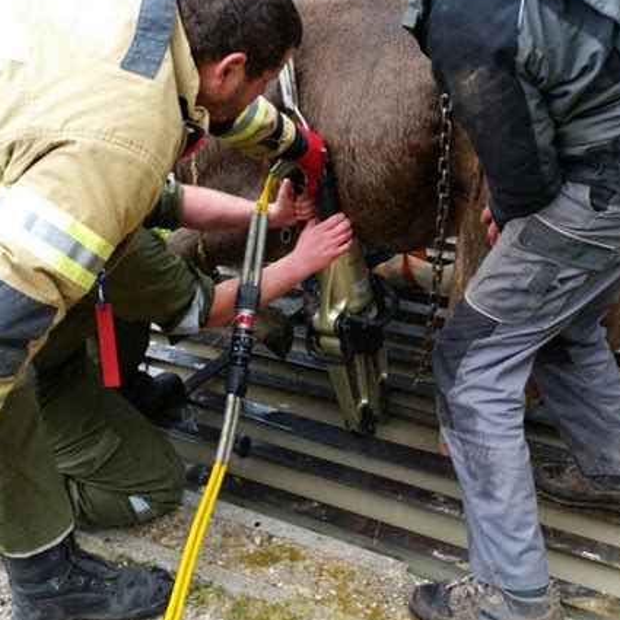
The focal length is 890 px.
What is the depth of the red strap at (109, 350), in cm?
227.1
